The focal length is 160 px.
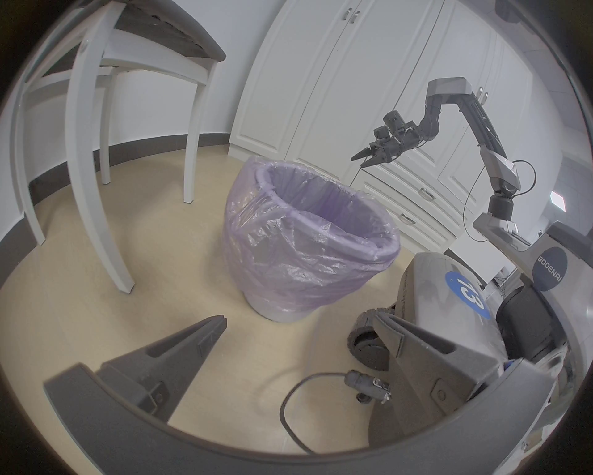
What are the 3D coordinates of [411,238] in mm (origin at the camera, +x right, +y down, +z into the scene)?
(724, 4, 862)

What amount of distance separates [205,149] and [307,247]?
1.139 m

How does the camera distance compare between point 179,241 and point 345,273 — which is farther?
point 179,241

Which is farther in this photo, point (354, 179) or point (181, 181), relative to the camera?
point (354, 179)

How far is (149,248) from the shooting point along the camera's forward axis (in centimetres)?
28.7

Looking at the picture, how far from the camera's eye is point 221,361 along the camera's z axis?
0.204 metres

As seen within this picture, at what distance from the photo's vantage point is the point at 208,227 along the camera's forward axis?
416 mm

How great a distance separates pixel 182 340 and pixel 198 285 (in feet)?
0.905

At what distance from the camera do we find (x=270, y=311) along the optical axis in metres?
0.274

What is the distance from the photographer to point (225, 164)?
0.814 meters

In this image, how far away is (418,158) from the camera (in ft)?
2.094

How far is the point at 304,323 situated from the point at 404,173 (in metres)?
0.847

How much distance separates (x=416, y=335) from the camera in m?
0.054

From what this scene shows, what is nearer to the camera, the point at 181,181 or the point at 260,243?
the point at 260,243

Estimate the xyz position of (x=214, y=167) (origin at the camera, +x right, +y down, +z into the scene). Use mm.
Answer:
(-421, -367, 734)

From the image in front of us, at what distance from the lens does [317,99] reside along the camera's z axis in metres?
0.647

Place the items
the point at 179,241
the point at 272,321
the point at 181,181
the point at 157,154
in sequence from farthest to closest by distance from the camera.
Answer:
the point at 157,154 > the point at 181,181 > the point at 179,241 > the point at 272,321

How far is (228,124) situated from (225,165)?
0.542 metres

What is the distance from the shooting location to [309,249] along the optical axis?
0.476 feet

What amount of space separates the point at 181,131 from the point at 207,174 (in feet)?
1.375

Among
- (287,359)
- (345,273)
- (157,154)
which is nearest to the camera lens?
(345,273)

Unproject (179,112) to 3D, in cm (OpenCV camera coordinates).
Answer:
(-62.7, -67.9, 60.2)

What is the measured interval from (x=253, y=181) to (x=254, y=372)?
28.8cm
